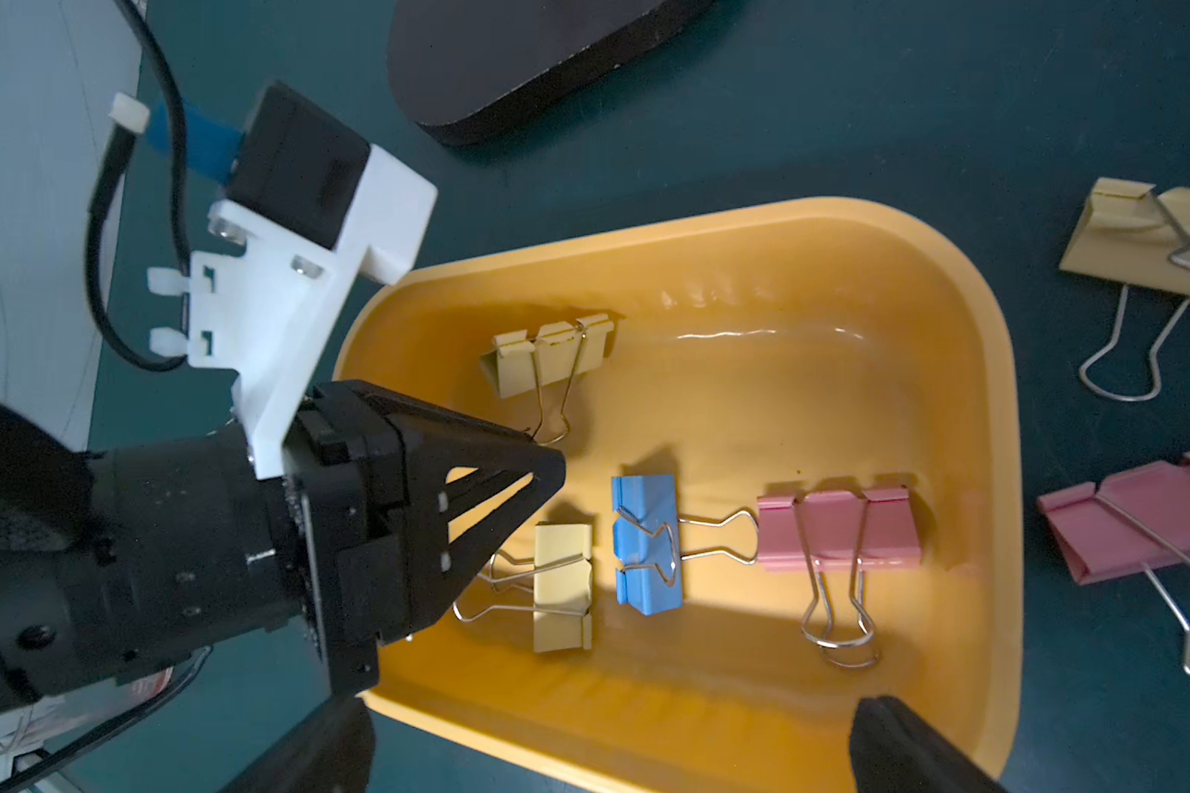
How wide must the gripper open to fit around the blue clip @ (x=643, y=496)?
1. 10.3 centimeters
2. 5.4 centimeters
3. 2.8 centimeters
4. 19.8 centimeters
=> 3. 2.8 centimeters
